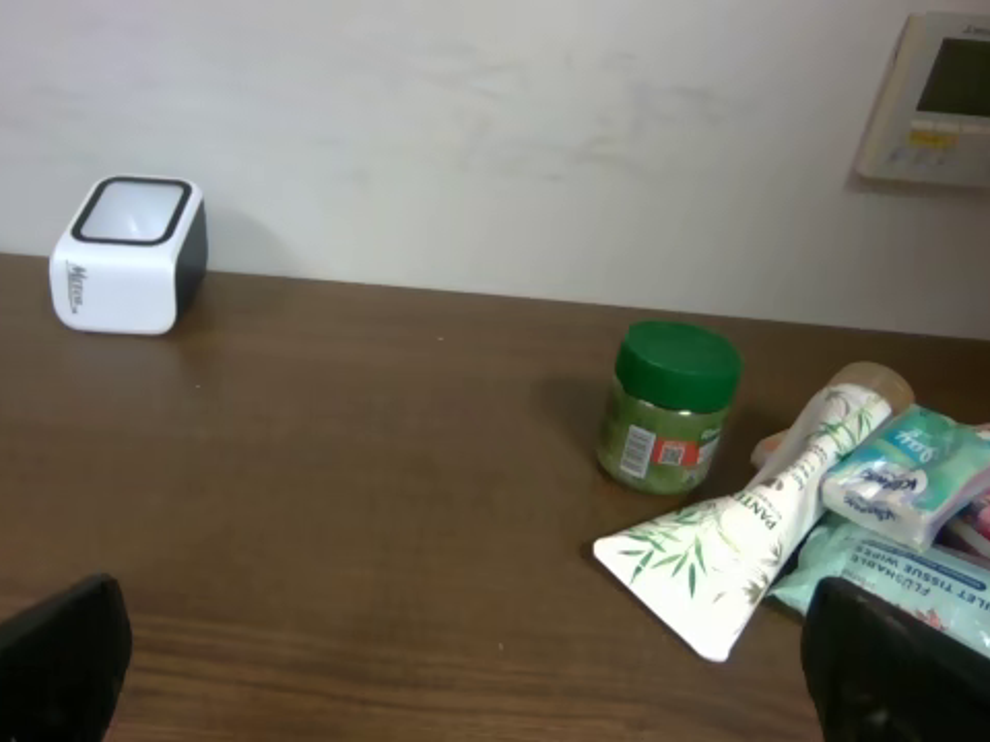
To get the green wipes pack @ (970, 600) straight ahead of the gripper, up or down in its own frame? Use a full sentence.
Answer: To aim directly at the green wipes pack @ (970, 600), the end effector must shift, in its own frame, down.
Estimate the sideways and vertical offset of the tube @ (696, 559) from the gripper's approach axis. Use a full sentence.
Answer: To line the gripper up with the tube @ (696, 559) in its own frame, it should move 11.0 cm to the right and 14.0 cm down.
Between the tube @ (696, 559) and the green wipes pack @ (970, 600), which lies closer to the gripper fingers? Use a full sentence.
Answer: For the tube versus the green wipes pack @ (970, 600), the item nearer the tool tip is the tube.
